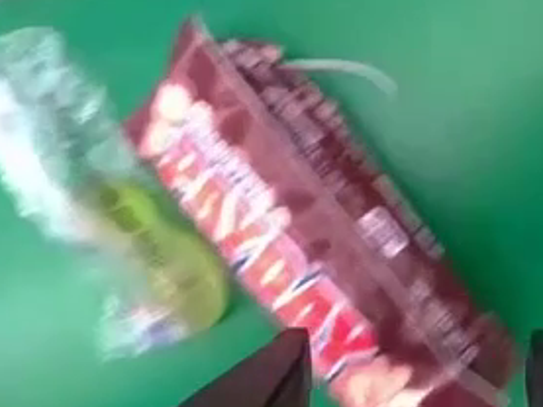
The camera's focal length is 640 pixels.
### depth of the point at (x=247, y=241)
4.9 inches.

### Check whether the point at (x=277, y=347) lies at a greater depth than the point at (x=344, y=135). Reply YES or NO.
NO.

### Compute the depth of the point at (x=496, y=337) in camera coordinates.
4.6 inches.

